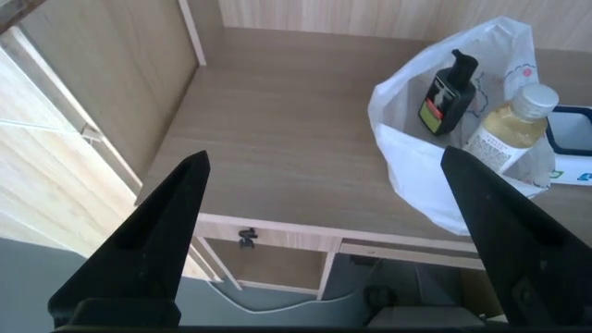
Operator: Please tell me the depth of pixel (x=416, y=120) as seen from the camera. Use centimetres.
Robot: Looks like 54.0 cm.
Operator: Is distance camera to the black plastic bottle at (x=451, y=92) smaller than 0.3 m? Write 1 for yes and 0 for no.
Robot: 0
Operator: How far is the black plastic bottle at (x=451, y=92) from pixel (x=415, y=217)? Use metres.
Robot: ~0.196 m
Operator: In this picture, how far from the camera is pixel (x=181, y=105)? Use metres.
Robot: Looks like 0.572 m.
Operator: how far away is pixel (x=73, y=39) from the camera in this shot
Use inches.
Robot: I'd estimate 13.9 in.
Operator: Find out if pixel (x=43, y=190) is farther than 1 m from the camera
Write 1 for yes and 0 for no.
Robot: 0
